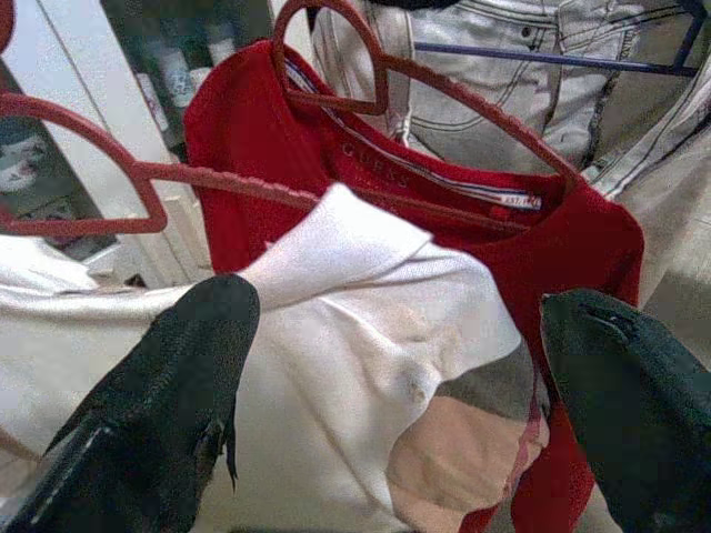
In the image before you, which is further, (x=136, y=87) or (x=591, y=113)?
(x=136, y=87)

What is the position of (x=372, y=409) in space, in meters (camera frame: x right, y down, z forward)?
(0.007, 0.068, 0.220)

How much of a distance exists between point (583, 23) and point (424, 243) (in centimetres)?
30.1

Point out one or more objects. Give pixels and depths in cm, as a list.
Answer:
- white shirt (367,368): 21.0 cm

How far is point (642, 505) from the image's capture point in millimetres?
70

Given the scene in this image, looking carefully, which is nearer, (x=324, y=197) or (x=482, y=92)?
(x=324, y=197)

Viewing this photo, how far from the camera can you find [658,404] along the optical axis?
0.065 meters

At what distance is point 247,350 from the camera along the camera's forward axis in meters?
0.099

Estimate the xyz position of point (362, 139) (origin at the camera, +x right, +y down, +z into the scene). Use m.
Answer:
(0.003, -0.083, 0.288)

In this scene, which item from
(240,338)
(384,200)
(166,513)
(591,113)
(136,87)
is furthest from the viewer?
(136,87)

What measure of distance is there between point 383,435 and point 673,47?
14.46 inches

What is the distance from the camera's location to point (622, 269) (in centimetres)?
24.4

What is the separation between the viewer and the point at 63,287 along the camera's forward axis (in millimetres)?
199

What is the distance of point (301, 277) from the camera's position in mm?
175

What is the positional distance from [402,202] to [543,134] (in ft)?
0.719

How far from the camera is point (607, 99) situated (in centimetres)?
39.1

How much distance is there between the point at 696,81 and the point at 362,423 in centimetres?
31.1

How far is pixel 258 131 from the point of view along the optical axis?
30.4 cm
